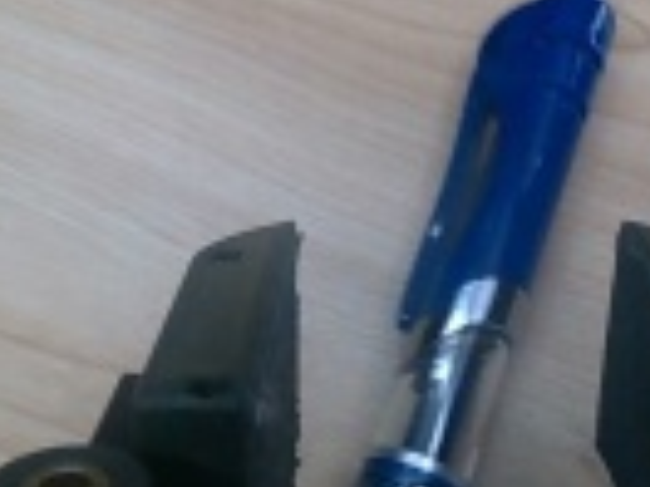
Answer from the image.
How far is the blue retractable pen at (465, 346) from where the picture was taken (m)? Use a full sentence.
From the viewpoint of this photo, the blue retractable pen at (465, 346) is 0.120 m away.
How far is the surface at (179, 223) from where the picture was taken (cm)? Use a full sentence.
The range from the camera to the surface at (179, 223) is 14.0 cm.
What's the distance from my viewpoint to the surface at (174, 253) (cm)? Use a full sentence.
The distance between the lens and the surface at (174, 253) is 13.8 cm.
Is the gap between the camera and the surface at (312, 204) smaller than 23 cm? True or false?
True
